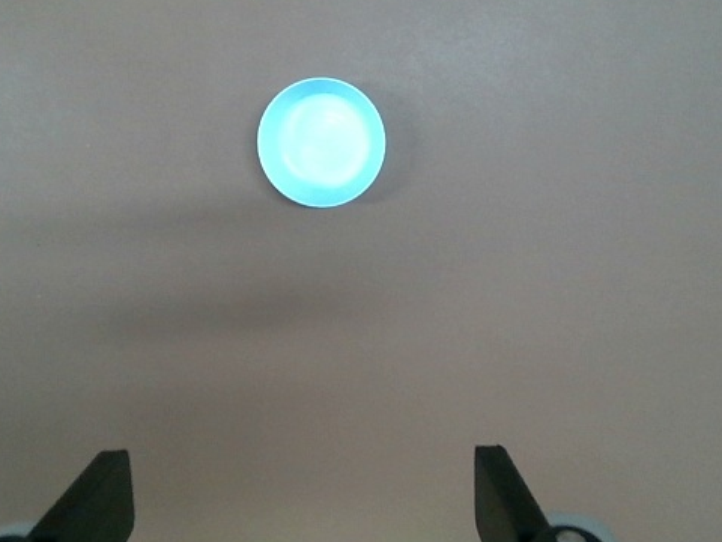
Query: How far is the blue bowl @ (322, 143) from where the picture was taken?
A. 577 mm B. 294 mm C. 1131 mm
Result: A. 577 mm
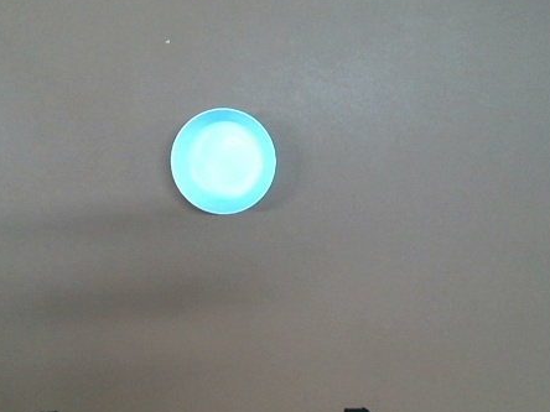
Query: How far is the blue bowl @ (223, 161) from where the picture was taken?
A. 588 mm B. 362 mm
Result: A. 588 mm
